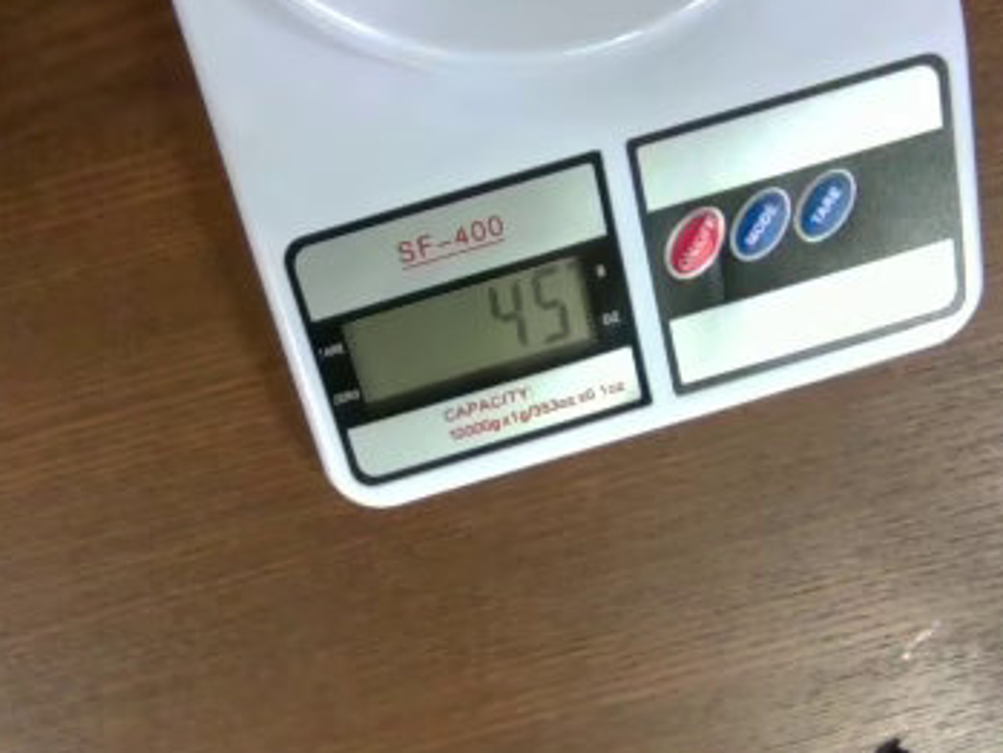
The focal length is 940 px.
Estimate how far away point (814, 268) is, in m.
0.201
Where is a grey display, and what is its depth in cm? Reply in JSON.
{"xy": [512, 317], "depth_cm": 19.9}
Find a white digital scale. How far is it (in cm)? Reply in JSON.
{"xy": [602, 153], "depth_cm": 19.0}
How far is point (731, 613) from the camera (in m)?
0.234
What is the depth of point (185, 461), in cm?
22.1
